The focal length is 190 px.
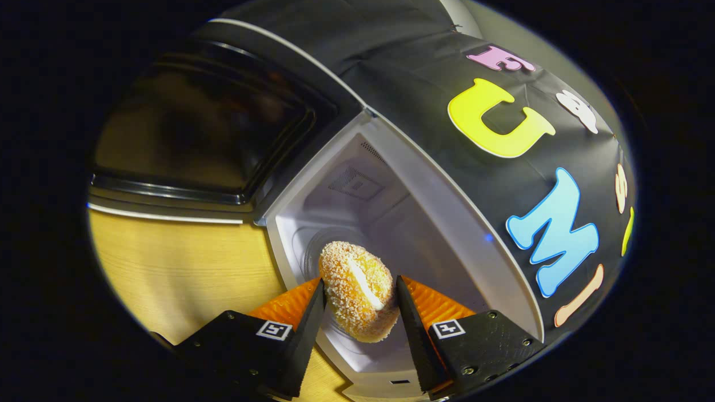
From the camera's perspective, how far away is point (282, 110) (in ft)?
0.440

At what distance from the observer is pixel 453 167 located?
45.3 cm

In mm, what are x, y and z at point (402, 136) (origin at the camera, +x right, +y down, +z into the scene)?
(40, -66, 150)

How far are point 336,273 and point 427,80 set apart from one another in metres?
0.763

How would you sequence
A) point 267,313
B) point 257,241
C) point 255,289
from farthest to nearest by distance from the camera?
point 257,241, point 255,289, point 267,313

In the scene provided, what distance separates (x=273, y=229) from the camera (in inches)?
9.04

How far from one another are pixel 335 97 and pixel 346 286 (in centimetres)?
18.0

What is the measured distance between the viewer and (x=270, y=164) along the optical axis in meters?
0.182

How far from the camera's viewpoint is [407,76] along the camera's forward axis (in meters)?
0.554

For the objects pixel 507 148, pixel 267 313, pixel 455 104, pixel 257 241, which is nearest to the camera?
pixel 267 313

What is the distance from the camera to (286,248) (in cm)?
21.4

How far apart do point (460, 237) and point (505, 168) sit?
1.471ft

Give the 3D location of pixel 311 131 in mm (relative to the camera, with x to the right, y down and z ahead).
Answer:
(-47, -80, 169)

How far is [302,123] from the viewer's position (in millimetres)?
157

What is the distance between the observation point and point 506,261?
80 millimetres

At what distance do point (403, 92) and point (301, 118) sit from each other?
0.601 m

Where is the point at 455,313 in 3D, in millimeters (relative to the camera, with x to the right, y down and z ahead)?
(55, 71, 73)

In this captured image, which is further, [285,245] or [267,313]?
[285,245]

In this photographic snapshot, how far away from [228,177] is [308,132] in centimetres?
10.7

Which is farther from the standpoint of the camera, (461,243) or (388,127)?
(388,127)

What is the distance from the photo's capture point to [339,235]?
0.307m

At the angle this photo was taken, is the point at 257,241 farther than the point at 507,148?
No

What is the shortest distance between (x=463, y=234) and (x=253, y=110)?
0.198 metres
